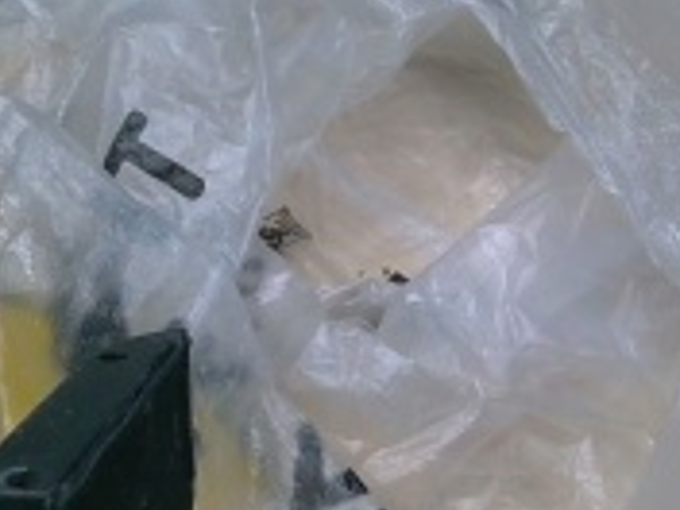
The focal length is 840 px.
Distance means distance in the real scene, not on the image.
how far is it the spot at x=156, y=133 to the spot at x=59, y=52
Just about 40 mm.
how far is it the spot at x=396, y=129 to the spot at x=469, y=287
Just about 118 mm.
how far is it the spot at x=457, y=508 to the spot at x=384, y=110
Just about 166 mm.
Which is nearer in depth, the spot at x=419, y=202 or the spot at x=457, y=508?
Pretty sure it's the spot at x=457, y=508.
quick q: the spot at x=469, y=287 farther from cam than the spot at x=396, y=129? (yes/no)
no
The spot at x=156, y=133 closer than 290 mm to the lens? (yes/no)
yes
